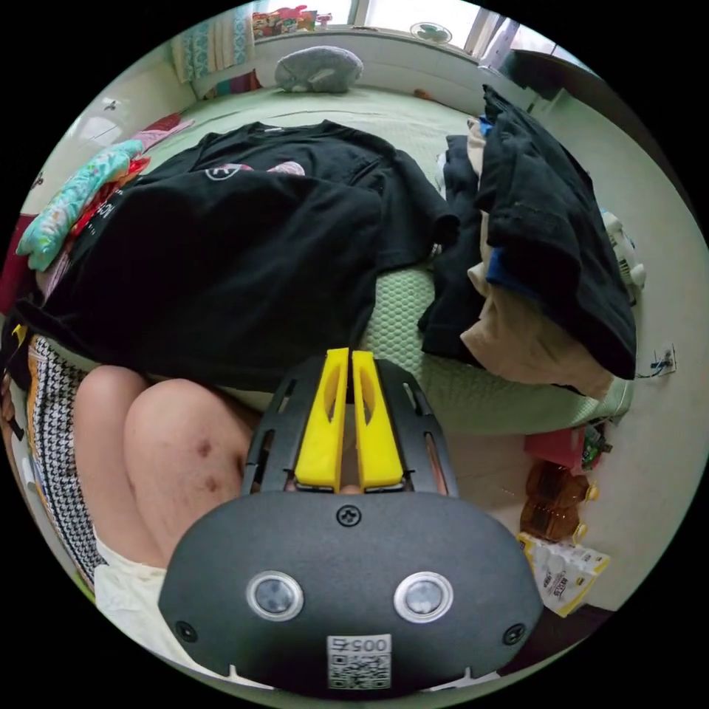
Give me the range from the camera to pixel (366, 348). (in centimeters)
Approximately 20 cm
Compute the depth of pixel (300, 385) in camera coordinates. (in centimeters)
Approximately 9 cm
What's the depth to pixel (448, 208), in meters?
Approximately 0.18 m
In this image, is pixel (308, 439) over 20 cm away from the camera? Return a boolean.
False
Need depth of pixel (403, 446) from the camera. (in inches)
Approximately 3 in
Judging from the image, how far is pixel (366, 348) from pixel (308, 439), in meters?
Approximately 0.14 m
